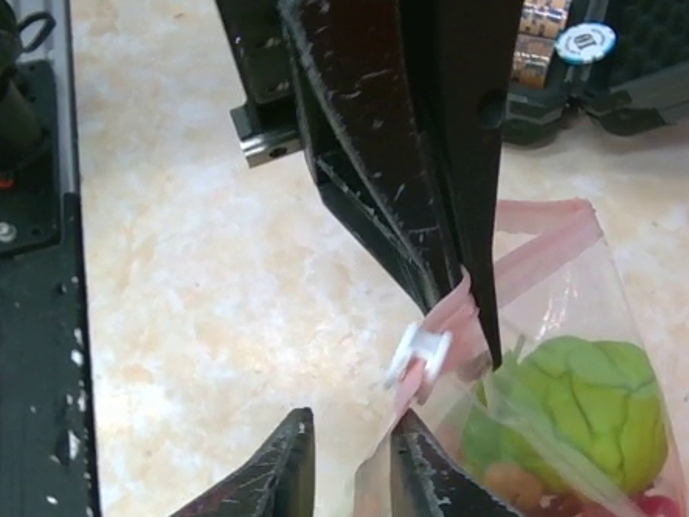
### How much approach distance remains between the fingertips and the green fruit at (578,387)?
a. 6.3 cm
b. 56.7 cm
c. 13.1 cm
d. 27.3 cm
a

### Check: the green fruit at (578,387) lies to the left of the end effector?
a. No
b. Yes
a

